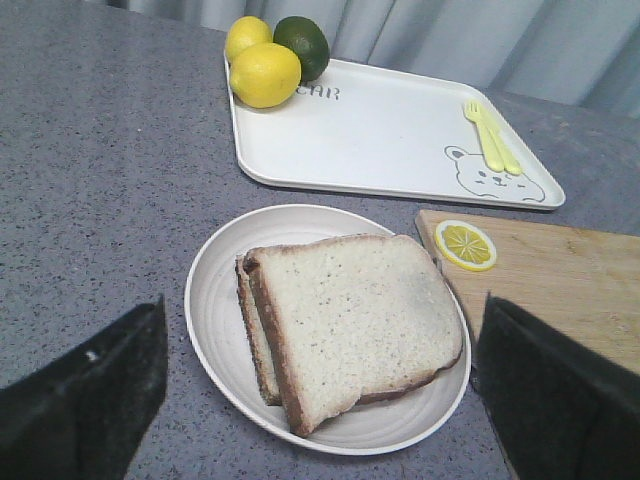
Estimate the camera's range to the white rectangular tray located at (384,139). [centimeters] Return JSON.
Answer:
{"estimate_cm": 57.3}
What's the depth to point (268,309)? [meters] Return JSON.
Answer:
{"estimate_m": 0.308}
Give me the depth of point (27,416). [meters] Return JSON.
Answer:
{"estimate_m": 0.063}
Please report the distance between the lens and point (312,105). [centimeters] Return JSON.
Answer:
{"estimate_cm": 57.9}
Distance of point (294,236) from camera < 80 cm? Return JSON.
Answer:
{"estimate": true}
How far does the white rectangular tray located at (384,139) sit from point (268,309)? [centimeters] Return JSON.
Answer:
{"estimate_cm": 32.2}
